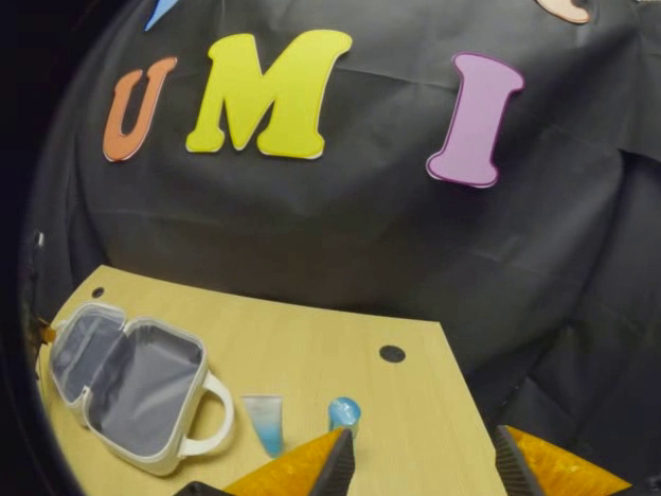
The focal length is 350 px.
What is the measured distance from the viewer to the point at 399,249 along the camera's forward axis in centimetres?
76.0

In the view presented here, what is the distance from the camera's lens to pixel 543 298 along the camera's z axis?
77.3 cm

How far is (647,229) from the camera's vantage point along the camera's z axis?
57.1 cm

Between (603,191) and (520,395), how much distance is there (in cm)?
74.5

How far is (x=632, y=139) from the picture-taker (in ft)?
1.98

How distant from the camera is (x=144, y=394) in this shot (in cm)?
44.5

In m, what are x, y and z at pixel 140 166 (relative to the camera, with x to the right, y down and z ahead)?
(-0.476, -0.243, 0.741)

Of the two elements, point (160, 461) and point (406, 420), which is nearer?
point (160, 461)

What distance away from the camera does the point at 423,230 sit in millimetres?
741

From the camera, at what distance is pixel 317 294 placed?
0.81 meters

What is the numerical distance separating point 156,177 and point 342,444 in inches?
32.06

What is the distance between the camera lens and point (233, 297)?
32.10 inches

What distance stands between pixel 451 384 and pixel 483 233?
38.7 centimetres

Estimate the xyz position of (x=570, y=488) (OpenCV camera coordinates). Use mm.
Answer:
(67, 79, 60)

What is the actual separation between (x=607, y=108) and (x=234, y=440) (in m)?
1.09

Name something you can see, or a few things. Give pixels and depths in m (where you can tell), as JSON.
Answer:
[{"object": "suitcase", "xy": [134, 389], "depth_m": 0.448}, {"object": "pale blue tube", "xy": [265, 423], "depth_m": 0.349}, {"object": "small blue-capped bottle", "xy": [344, 412]}, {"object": "tabletop", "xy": [424, 491], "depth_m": 0.339}]

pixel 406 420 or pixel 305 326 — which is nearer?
pixel 406 420
